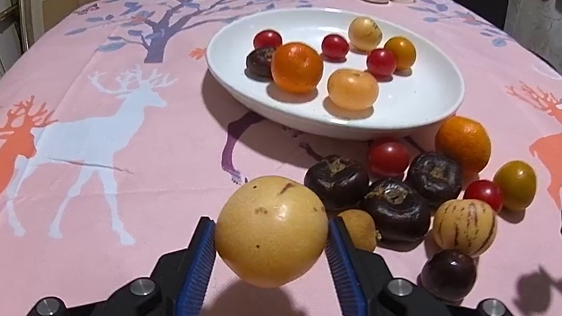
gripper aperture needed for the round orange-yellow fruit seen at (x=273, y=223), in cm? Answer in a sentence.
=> Measured across, the round orange-yellow fruit seen at (x=273, y=223) comes to 3.9 centimeters.
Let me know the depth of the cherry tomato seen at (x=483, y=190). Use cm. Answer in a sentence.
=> The depth of the cherry tomato seen at (x=483, y=190) is 18.1 centimeters.
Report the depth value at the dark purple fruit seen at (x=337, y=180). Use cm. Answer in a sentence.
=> Relative to the camera, the dark purple fruit seen at (x=337, y=180) sits at a depth of 19.3 centimeters.
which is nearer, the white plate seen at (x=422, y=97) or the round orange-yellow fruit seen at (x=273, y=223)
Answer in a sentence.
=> Measured from the camera, the closer of the white plate seen at (x=422, y=97) and the round orange-yellow fruit seen at (x=273, y=223) is the round orange-yellow fruit.
